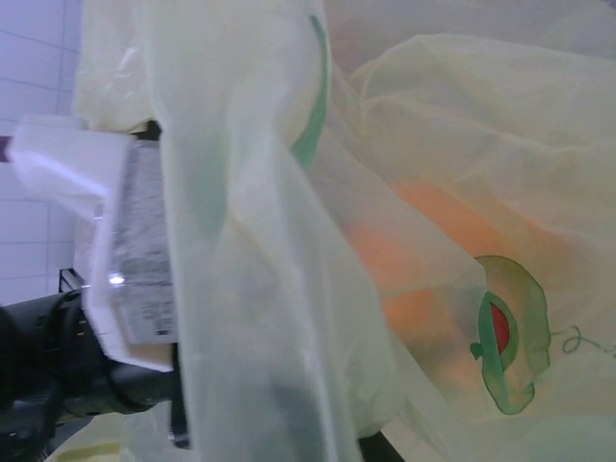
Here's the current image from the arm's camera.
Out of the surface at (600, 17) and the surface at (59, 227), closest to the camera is the surface at (600, 17).
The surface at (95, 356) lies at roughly 140 millimetres from the camera.
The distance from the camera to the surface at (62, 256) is 726 millimetres.
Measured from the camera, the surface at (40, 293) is 718 millimetres away.
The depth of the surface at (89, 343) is 141 millimetres.
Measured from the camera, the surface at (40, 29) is 613 millimetres away.
